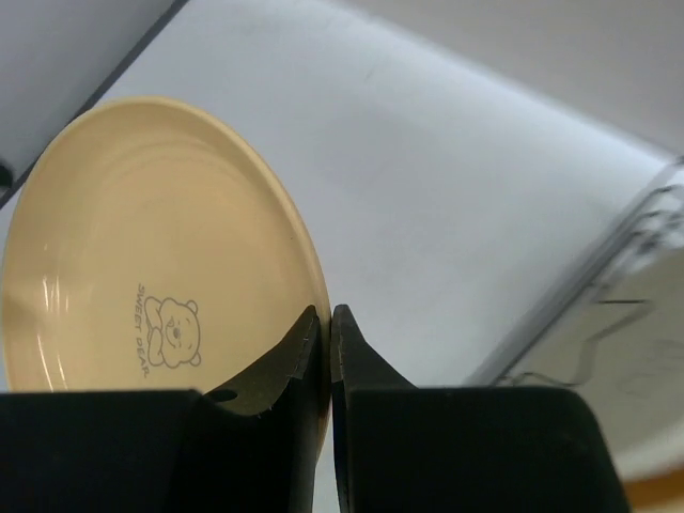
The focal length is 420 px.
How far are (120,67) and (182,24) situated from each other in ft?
0.415

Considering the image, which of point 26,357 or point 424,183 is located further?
point 424,183

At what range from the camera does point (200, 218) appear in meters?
0.179

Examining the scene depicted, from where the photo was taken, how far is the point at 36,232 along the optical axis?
20.9 cm

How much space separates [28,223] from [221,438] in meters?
0.226

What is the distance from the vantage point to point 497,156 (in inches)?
16.43

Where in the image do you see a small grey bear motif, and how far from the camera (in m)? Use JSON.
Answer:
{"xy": [171, 326], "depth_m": 0.192}

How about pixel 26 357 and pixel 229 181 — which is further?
pixel 26 357

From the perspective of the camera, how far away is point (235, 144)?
0.528 ft

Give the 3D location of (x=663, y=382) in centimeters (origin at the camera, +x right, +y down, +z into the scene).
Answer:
(19.5, 7.5, 25.6)

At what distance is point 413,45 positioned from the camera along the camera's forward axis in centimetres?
47.5

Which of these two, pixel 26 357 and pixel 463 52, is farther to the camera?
pixel 463 52

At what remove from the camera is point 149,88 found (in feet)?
1.749

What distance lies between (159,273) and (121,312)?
0.034 metres

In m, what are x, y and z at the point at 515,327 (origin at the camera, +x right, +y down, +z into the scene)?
(0.151, 0.060, 0.370)

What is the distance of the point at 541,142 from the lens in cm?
41.3

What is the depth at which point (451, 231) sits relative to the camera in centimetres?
40.5

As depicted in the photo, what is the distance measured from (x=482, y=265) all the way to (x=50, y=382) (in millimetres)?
335
